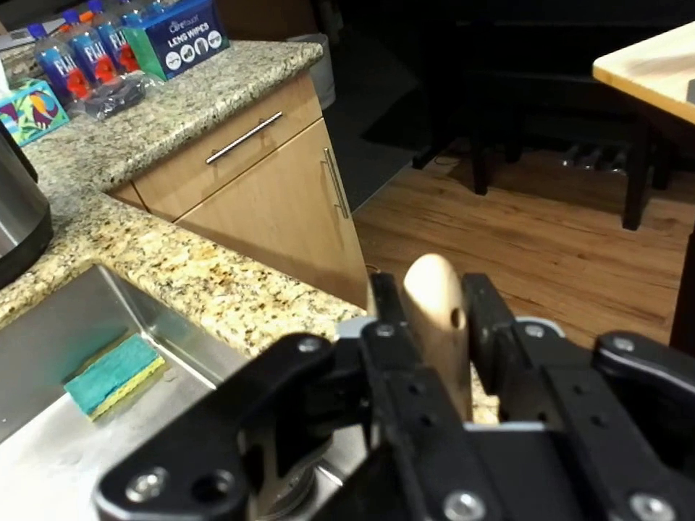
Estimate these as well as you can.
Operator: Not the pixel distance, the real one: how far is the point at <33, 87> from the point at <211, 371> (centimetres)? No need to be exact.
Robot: 76cm
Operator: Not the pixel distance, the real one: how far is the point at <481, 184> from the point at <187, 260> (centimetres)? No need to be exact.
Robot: 151cm
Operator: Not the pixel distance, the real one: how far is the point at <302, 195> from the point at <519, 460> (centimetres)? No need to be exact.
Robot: 115cm
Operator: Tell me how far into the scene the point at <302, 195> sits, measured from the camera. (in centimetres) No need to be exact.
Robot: 122cm
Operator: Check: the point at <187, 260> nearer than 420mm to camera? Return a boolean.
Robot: false
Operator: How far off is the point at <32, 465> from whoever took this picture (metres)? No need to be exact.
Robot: 0.63m
